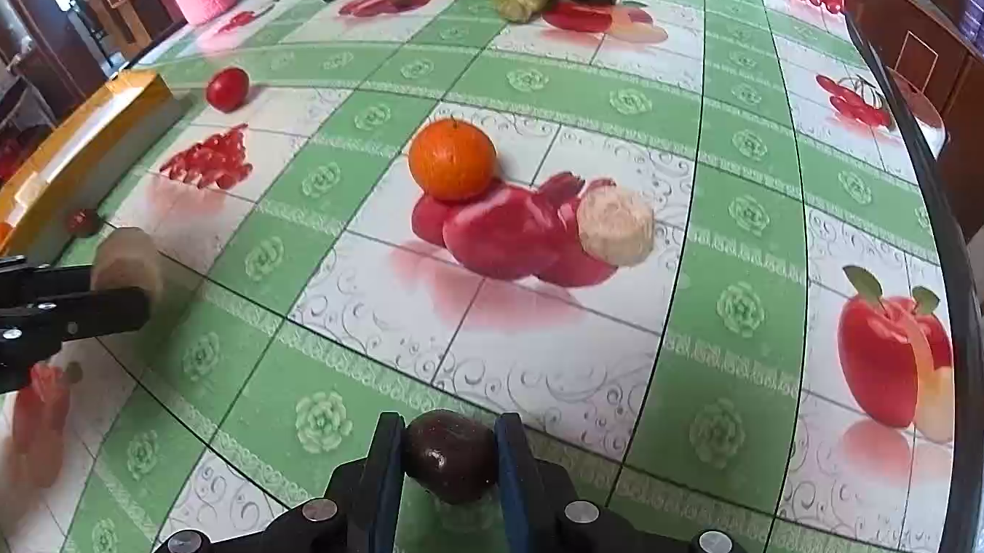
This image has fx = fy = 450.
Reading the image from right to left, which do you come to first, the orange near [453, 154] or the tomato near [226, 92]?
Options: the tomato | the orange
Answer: the orange
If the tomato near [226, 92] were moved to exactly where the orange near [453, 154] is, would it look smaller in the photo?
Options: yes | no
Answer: no
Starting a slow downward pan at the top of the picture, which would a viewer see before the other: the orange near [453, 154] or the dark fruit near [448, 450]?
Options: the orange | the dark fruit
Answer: the orange
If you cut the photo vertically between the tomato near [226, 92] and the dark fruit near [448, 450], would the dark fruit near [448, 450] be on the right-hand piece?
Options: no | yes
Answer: yes
